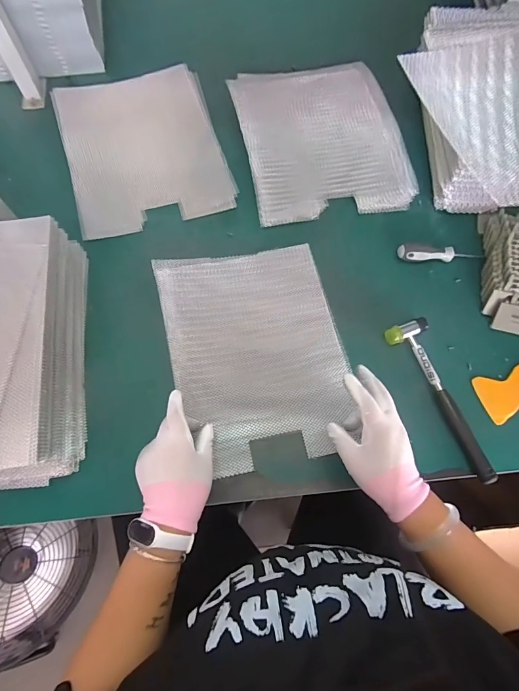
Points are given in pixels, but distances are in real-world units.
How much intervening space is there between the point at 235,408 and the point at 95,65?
0.708 metres

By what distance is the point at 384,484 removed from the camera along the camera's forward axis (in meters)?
0.417

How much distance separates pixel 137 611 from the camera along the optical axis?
36.2 cm

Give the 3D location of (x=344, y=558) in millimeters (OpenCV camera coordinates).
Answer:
(79, 198, 329)

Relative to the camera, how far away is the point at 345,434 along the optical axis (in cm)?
46.2

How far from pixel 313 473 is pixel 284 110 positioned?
61.8cm

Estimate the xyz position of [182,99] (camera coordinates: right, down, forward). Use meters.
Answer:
(-0.141, -0.450, 0.705)

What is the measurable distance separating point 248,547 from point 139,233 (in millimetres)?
598

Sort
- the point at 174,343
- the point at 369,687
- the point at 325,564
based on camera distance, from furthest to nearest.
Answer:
the point at 174,343 > the point at 325,564 > the point at 369,687

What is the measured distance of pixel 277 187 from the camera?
2.052 ft

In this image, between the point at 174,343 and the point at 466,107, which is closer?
the point at 174,343

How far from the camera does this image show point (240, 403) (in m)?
0.512

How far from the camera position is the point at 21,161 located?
0.667m

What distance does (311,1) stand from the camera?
932mm

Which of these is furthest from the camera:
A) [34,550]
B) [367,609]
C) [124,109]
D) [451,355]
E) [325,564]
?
[34,550]

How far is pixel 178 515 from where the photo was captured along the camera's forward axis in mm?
402

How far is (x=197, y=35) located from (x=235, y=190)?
0.622m

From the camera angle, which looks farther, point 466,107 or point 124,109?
point 124,109

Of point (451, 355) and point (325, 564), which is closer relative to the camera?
point (325, 564)

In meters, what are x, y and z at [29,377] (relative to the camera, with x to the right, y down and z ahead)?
(-0.270, 0.038, 0.427)

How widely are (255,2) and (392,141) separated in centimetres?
59.9

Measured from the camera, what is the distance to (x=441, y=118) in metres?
0.615

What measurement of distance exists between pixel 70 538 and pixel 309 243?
0.951 meters
